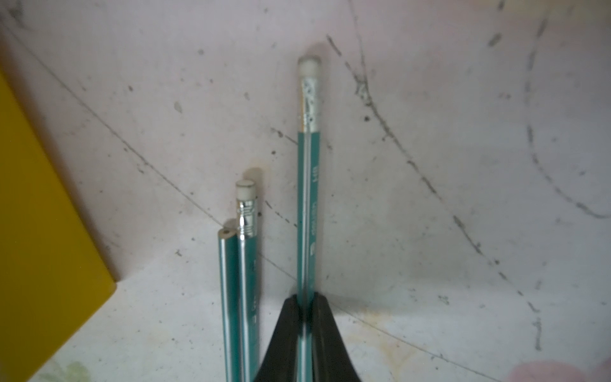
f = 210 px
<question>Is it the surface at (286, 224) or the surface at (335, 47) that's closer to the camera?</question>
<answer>surface at (335, 47)</answer>
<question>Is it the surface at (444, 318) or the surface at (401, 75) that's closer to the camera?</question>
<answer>surface at (401, 75)</answer>
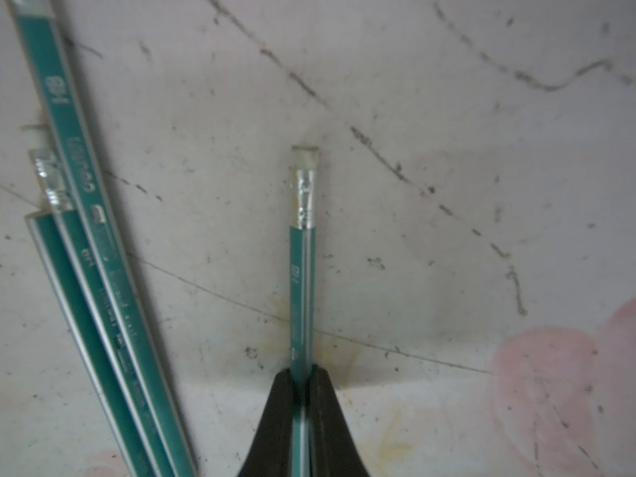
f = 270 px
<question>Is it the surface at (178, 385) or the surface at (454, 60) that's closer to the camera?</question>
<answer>surface at (454, 60)</answer>
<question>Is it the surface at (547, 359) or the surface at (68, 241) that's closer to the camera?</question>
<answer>surface at (68, 241)</answer>
